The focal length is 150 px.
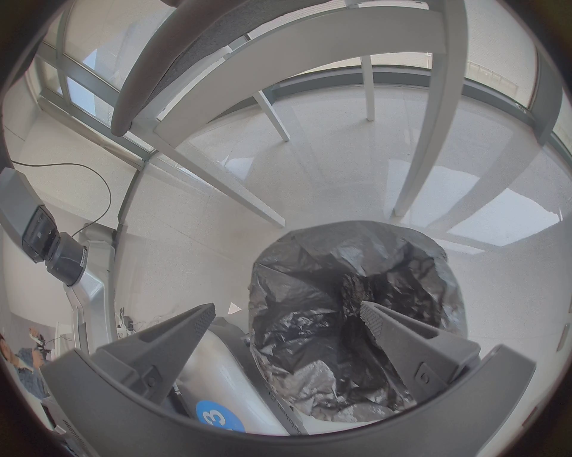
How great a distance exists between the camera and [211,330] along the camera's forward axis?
0.235 m

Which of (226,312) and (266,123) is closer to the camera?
(226,312)

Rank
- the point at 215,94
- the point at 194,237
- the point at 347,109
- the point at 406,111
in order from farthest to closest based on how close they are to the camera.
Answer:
the point at 194,237 > the point at 347,109 > the point at 406,111 > the point at 215,94

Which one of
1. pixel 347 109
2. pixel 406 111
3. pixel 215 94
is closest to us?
pixel 215 94

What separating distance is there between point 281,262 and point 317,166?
417 mm

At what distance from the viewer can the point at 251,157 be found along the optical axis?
65.7cm

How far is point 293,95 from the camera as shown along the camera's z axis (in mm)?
686

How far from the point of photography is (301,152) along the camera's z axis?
533 mm

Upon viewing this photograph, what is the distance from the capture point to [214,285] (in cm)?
52.5

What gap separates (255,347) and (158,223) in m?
1.203

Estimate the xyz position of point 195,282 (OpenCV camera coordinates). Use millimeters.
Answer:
(-380, 225, 576)

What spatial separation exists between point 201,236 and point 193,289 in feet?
0.763

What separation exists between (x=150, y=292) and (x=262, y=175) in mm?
1003

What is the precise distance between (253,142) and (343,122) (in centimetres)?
42.8

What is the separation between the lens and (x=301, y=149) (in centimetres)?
53.9

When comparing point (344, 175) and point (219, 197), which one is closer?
point (344, 175)

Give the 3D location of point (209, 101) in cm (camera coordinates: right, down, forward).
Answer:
(-7.2, -12.2, 11.2)

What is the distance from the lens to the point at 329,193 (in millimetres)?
440

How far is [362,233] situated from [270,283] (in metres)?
0.110

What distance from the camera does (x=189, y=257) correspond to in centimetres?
64.0

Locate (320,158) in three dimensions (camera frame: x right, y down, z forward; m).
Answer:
(0.117, -0.238, 0.490)

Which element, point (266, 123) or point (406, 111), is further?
point (266, 123)

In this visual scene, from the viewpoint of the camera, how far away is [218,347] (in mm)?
202
